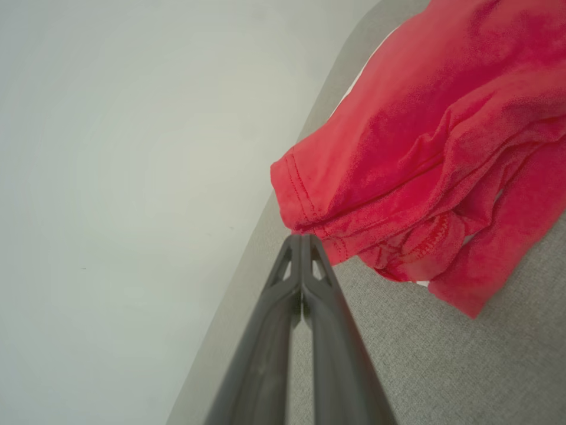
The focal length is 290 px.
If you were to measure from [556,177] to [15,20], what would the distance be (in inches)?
25.60

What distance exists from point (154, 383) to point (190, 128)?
676 millimetres

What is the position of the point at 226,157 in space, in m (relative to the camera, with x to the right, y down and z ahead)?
(-0.109, -0.106, 0.565)

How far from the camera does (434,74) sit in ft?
0.481

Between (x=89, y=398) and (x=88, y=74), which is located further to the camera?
(x=89, y=398)

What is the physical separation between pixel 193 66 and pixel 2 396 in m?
0.875

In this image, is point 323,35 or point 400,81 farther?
point 323,35

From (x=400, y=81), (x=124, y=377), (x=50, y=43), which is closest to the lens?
(x=400, y=81)

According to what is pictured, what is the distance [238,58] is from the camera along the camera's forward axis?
0.496 m

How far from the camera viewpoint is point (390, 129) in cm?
15.1

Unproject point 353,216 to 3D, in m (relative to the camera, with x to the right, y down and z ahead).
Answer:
(0.039, 0.002, 0.160)

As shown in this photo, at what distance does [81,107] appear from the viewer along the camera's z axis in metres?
0.484

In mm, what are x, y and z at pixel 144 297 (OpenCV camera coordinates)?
(-303, 186, 661)

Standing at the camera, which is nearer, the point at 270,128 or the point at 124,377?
the point at 270,128

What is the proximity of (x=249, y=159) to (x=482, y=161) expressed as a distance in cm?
47.7

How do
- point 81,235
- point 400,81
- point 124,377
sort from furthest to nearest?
point 124,377, point 81,235, point 400,81

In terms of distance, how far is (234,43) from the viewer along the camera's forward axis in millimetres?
486

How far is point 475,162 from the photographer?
0.444 feet

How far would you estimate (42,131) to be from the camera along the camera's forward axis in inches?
19.15

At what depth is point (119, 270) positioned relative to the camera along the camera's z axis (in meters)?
0.619

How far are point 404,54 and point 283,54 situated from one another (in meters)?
0.402

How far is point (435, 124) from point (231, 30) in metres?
0.445

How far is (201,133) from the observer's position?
538 mm
